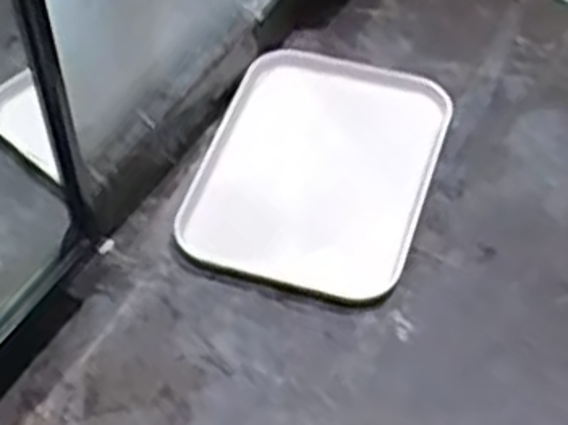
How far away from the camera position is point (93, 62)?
63.9cm

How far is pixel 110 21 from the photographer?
25.10 inches

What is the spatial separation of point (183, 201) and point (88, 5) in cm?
16.9

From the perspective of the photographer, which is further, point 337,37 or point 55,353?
point 337,37

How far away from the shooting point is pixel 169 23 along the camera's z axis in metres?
0.70

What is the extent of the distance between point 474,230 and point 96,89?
262 millimetres

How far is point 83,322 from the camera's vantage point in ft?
2.21

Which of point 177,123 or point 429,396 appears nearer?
point 429,396

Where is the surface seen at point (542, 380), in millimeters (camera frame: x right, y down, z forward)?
(155, 101, 647)

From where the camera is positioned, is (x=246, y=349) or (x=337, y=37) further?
(x=337, y=37)

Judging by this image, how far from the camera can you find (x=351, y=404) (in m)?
0.63

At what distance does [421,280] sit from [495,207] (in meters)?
0.08

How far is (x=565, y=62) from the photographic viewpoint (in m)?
0.81

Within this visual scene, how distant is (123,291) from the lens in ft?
2.26

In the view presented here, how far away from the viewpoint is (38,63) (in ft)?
1.75

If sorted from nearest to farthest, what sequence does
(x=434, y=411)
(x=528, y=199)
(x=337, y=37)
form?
(x=434, y=411) → (x=528, y=199) → (x=337, y=37)

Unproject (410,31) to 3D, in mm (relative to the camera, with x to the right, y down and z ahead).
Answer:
(97, -139, 842)

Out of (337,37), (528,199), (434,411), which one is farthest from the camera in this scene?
(337,37)

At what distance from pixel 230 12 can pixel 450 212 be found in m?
0.21

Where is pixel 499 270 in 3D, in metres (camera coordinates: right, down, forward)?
(0.137, 0.037, 0.691)

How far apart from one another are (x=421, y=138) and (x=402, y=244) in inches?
3.52

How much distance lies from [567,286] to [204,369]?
0.780 ft

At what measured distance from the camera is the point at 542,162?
75.8 centimetres
